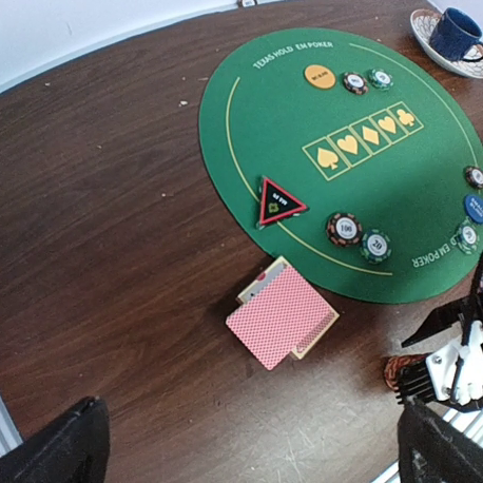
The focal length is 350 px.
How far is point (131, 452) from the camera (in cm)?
30.2
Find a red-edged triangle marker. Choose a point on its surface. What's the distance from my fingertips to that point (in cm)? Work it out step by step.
Where the fingertips would meet: pixel (251, 424), depth ≈ 9.3 cm
Red-edged triangle marker: pixel (278, 206), depth ≈ 40.4 cm
Ahead = object depth − fingertip depth = 40.4 − 9.3 = 31.1 cm
Right of the fingertips ≈ 3.5 cm
Down from the fingertips ≈ -9.2 cm
Distance = √(ahead² + right² + down²) = √(31.1² + 3.5² + (-9.2)²) = 32.6 cm
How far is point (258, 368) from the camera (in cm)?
35.3
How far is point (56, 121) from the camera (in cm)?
41.4
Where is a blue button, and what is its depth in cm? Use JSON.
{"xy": [476, 208], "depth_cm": 46.4}
